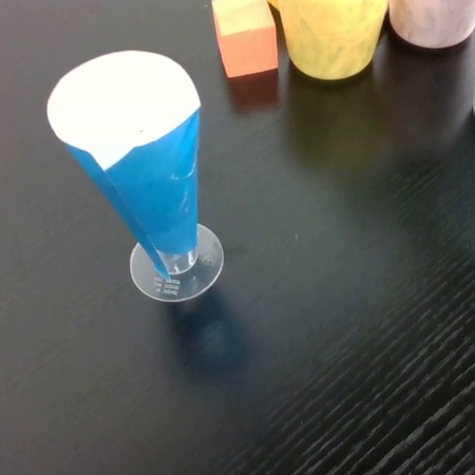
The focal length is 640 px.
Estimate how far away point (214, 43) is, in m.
0.47
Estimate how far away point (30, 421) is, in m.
0.31
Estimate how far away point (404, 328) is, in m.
0.33
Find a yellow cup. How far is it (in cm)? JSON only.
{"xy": [330, 13], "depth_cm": 37.9}
